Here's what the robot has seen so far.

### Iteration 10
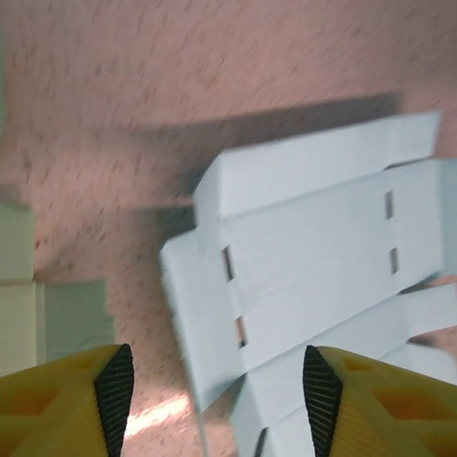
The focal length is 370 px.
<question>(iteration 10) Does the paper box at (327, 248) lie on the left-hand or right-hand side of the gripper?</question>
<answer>right</answer>

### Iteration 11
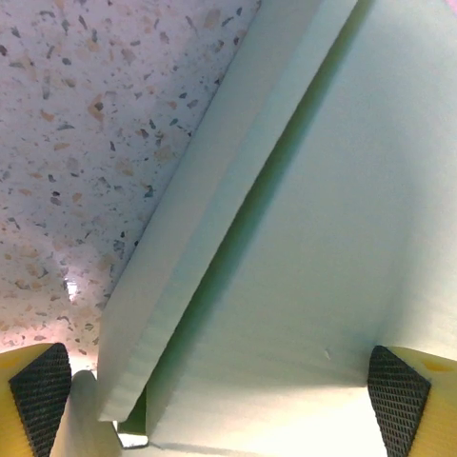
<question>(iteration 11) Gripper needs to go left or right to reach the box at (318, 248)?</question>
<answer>right</answer>
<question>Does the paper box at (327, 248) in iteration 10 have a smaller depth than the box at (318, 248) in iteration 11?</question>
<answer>no</answer>
